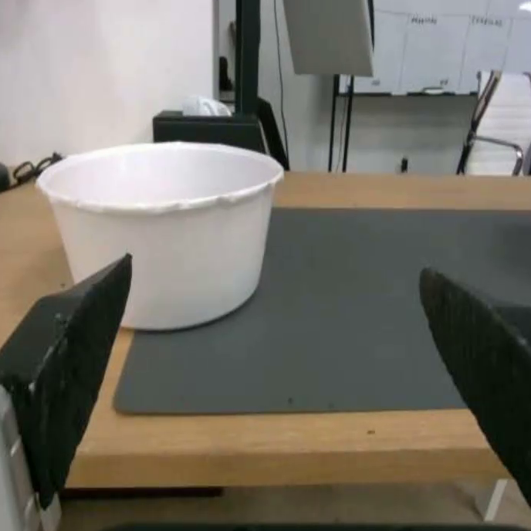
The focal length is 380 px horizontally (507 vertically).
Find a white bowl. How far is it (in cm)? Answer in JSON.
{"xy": [184, 207], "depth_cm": 27.0}
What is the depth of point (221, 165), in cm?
45.5
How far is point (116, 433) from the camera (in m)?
0.242
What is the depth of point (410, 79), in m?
2.797
